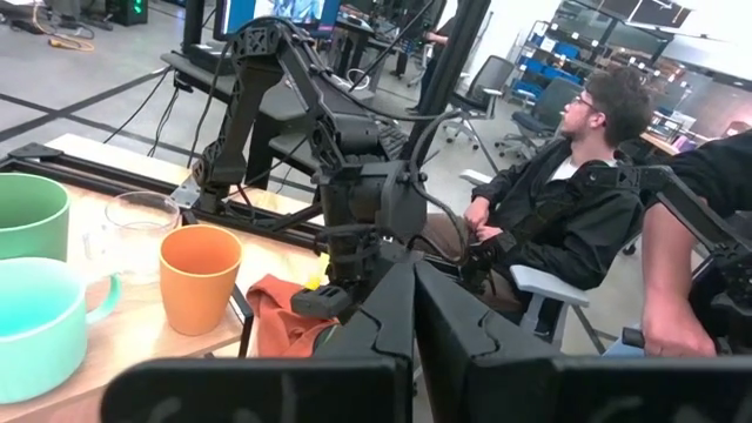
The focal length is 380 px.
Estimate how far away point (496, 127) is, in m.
5.27
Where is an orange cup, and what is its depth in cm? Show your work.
Location: (202, 248)
Opposite edges: (201, 225), (201, 334)
Size in pixels = 334 - 225 = 109 px
True size ≈ 12.0 cm
Depth = focal length * true size / size in pixels = 380 * 12.0 / 109 = 41.8 cm
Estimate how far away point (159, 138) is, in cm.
263.6
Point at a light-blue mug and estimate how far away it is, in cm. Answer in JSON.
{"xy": [29, 376], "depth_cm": 29.7}
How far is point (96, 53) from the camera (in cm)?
340.4
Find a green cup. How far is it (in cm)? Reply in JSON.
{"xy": [35, 200], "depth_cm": 36.3}
